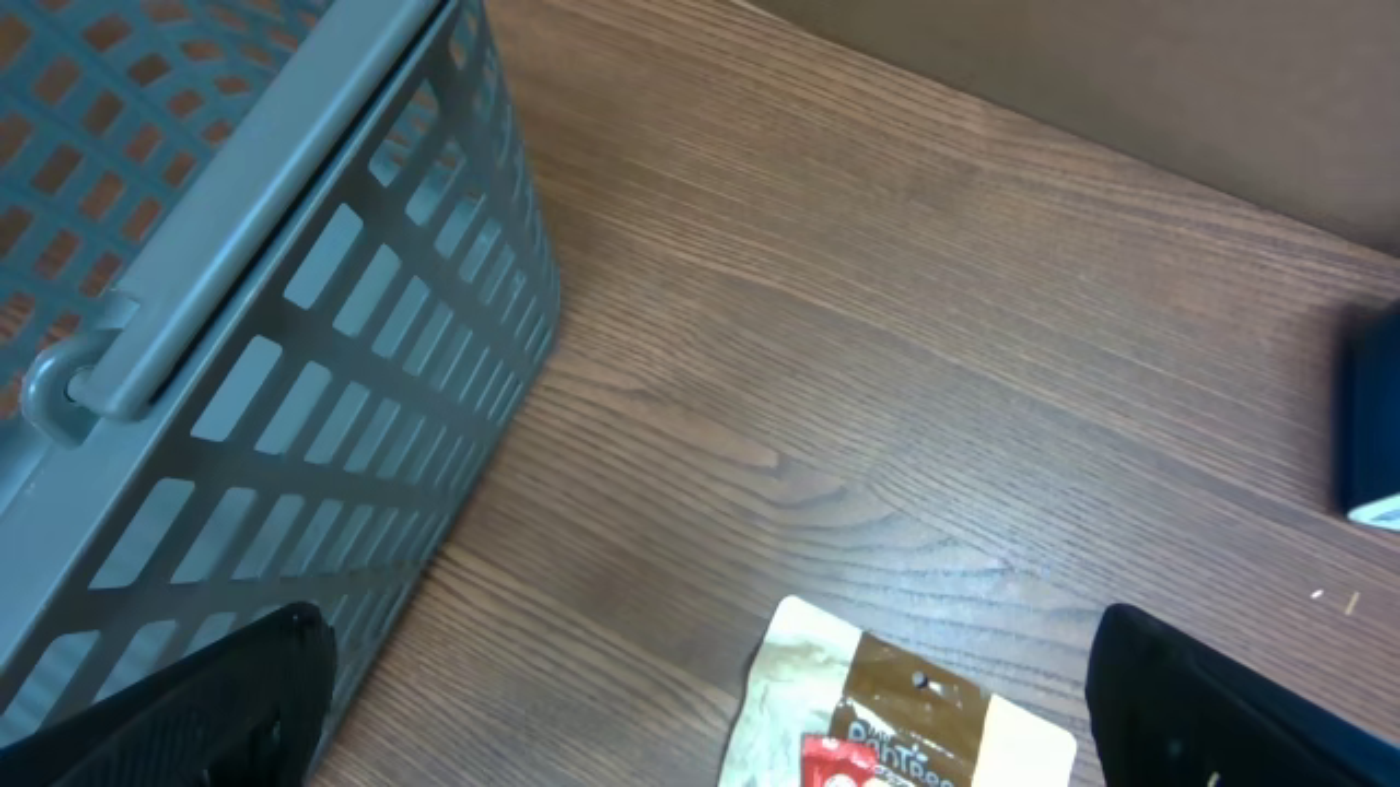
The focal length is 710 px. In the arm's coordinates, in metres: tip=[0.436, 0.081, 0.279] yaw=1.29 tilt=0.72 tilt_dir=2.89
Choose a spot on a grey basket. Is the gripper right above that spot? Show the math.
Grey basket: at (274, 392)
Going straight down, the gripper lands at: (710, 604)
Offset right in the picture: about -0.113 m
Offset up in the picture: about 0.055 m
Picture right, in the arm's axes = (cos(yaw), sin(yaw)) = (cos(1.29), sin(1.29)) = (0.277, 0.961)
Picture up, in the arm's axes = (-sin(yaw), cos(yaw)) = (-0.961, 0.277)
Move = offset right * picture right + offset up * picture up = -0.113 * (0.277, 0.961) + 0.055 * (-0.961, 0.277) = (-0.084, -0.093) m
New position = tip + move = (0.436, 0.081) + (-0.084, -0.093) = (0.352, -0.012) m
Distance to move = sqrt((-0.084)^2 + (-0.093)^2) = 0.125 m
Lined up (within 0.02 m)? 0.125 >= 0.02, so no
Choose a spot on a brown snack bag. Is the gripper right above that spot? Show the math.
Brown snack bag: at (843, 687)
Going straight down, the gripper lands at: (710, 604)
Offset right in the picture: about 0.065 m
Offset up in the picture: about -0.038 m
Picture right, in the arm's axes = (cos(yaw), sin(yaw)) = (cos(1.29), sin(1.29)) = (0.277, 0.961)
Picture up, in the arm's axes = (-sin(yaw), cos(yaw)) = (-0.961, 0.277)
Move = offset right * picture right + offset up * picture up = 0.065 * (0.277, 0.961) + (-0.038) * (-0.961, 0.277) = (0.055, 0.052) m
New position = tip + move = (0.436, 0.081) + (0.055, 0.052) = (0.491, 0.133) m
Distance to move = sqrt(0.055^2 + 0.052^2) = 0.076 m
Lined up (within 0.02 m)? 0.076 >= 0.02, so no
